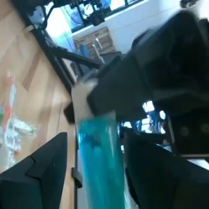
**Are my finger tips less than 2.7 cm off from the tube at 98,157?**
yes

